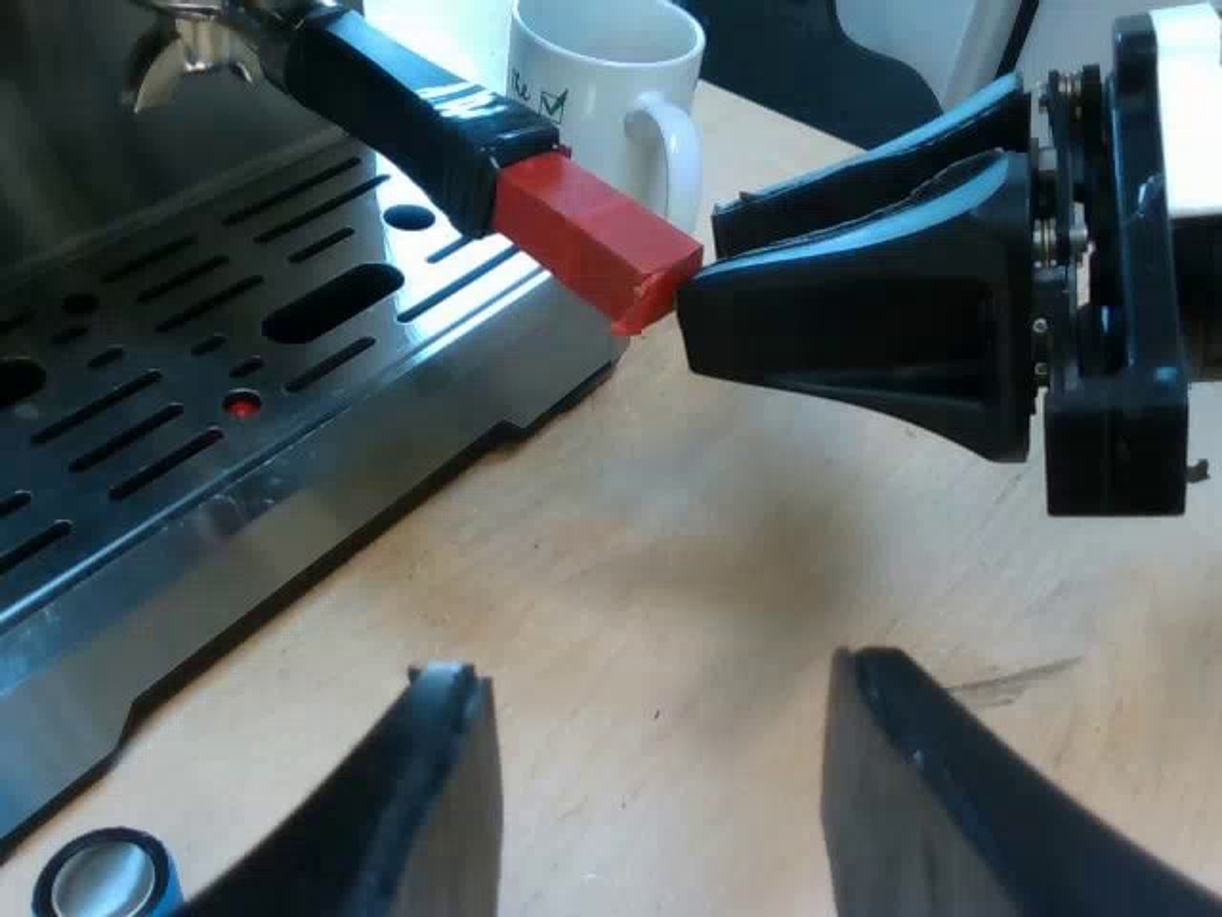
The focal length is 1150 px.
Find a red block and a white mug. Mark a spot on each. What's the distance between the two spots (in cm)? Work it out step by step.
Red block: pixel (596, 235), depth ≈ 25.0 cm
White mug: pixel (592, 86), depth ≈ 45.8 cm
Difference in the image plane ≈ 10.4 cm
Depth difference = 45.8 - 25.0 = 20.8 cm
Distance = √(difference in the image plane² + depth difference²) = √(10.4² + 20.8²) = 23.3 cm
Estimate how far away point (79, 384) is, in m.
0.33
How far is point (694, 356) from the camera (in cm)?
24.4
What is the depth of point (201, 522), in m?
0.30
